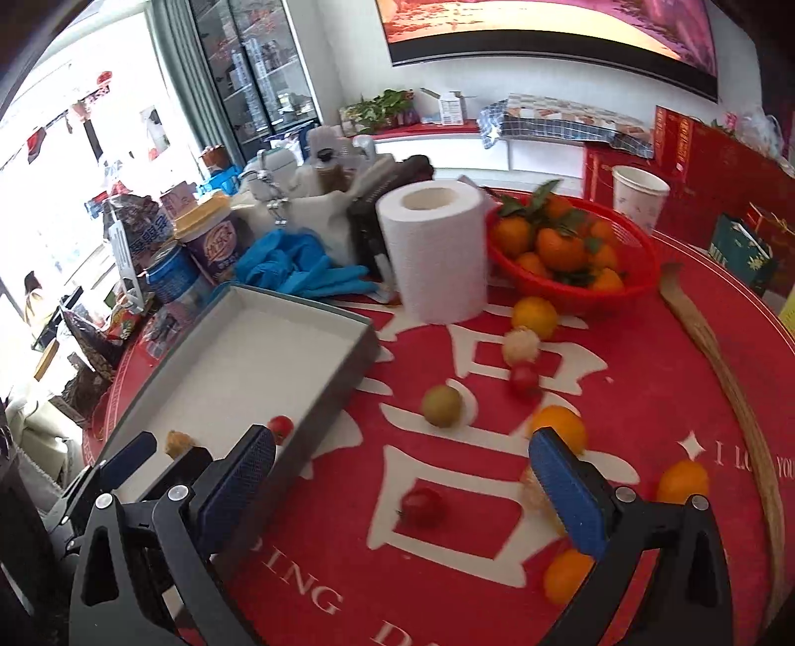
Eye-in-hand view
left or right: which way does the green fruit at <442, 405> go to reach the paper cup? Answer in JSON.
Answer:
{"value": "right"}
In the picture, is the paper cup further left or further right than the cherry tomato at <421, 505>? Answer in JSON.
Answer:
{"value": "right"}
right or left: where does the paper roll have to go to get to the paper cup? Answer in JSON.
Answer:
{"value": "right"}
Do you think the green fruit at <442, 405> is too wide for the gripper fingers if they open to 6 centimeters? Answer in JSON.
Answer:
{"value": false}
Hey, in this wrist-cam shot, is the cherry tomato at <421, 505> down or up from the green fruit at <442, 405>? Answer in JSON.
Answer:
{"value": "down"}
